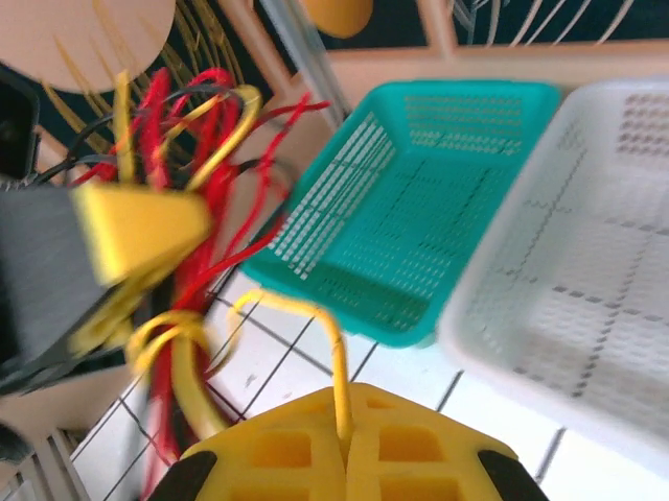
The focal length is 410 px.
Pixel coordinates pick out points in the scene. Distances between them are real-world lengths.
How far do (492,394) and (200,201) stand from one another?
352mm

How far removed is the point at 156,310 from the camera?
0.502ft

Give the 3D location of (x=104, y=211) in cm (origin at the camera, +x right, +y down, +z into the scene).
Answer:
(-7.2, -1.4, 12.7)

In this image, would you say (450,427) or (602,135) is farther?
(602,135)

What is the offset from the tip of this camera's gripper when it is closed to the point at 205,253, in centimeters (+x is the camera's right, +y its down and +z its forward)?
(-4.9, -3.5, 5.6)

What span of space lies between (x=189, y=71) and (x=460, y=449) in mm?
669

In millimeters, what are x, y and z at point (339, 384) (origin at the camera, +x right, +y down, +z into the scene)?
(1, 25, 80)

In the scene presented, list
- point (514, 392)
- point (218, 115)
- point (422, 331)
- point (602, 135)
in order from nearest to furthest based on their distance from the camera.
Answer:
point (218, 115), point (514, 392), point (422, 331), point (602, 135)

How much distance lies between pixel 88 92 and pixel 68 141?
0.225ft

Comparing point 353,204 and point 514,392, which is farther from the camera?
point 353,204

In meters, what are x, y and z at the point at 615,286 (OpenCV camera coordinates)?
(0.275, 0.031, 0.401)

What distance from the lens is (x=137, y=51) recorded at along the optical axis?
55.5 centimetres

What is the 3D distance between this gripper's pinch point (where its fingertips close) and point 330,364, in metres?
0.406

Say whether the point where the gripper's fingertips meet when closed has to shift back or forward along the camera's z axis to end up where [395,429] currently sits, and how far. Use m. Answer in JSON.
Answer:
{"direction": "back", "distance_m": 0.023}

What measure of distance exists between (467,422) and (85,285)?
1.200 ft

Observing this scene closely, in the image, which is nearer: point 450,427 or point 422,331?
point 450,427

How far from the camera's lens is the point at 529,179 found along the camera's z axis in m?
0.398

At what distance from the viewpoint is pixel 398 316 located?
48.3 cm

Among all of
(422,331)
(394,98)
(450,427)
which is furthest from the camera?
(394,98)

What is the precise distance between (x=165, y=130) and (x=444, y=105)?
47.4 centimetres

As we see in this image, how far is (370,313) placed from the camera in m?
0.500

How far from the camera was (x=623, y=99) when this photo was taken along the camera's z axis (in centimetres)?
41.8

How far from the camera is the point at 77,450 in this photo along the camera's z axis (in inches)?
22.88

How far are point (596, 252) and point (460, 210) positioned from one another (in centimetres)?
16.5

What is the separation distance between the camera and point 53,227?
12.8cm

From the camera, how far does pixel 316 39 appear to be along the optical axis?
70.8 cm

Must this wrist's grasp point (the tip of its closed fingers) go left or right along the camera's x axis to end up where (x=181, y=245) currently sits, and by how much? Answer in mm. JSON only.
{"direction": "left", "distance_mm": 54}
